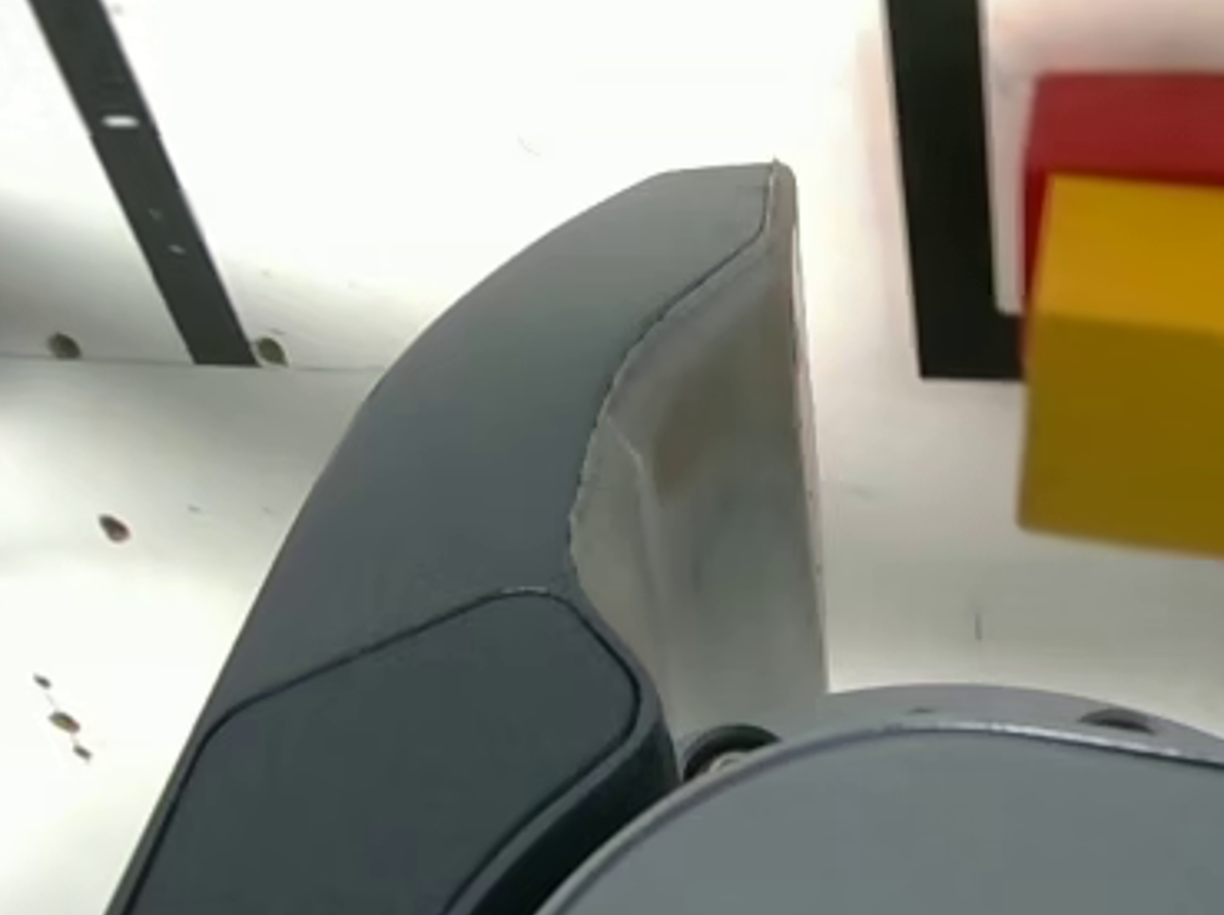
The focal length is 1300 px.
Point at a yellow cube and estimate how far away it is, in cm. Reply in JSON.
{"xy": [1192, 326], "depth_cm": 17.1}
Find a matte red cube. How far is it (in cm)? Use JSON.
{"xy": [1102, 127], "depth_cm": 21.6}
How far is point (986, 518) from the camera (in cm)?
30.0
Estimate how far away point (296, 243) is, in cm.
30.3
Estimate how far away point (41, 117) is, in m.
0.301
